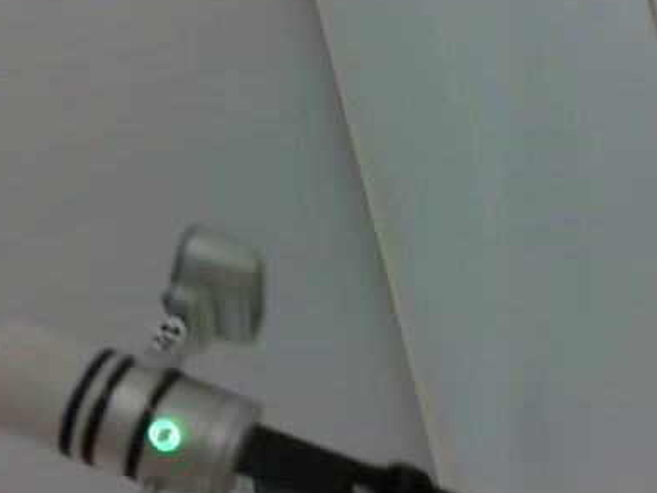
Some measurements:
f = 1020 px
**Question:** which is nearer, the spot at (351, 199) or the spot at (432, 31)
**Answer:** the spot at (432, 31)

**Question:** what's the real distance the spot at (171, 129) to the spot at (351, 199)
No need to be exact.
**Answer:** 194mm

**Question:** Looking at this photo, what's the depth of the spot at (358, 87)? No need to be exact.
**Answer:** 1022mm

